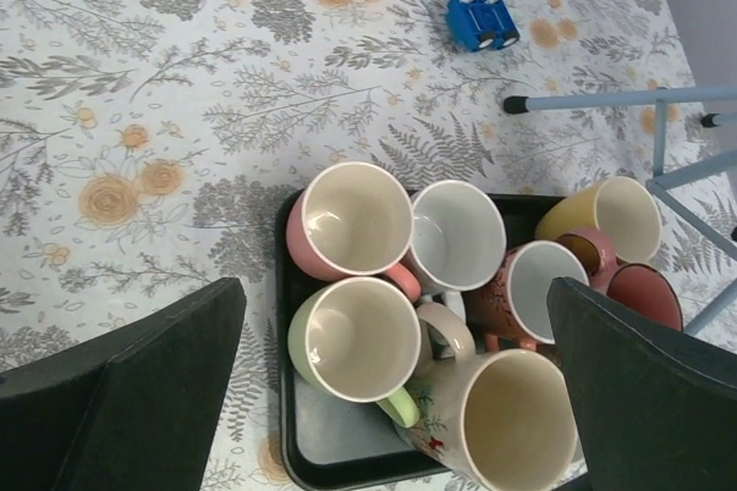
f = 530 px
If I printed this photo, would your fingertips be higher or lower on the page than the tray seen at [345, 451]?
higher
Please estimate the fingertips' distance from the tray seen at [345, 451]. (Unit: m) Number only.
0.328
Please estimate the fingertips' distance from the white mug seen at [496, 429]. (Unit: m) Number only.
0.286
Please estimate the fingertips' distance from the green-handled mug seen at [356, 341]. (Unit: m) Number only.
0.264
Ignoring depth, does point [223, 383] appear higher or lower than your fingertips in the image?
lower
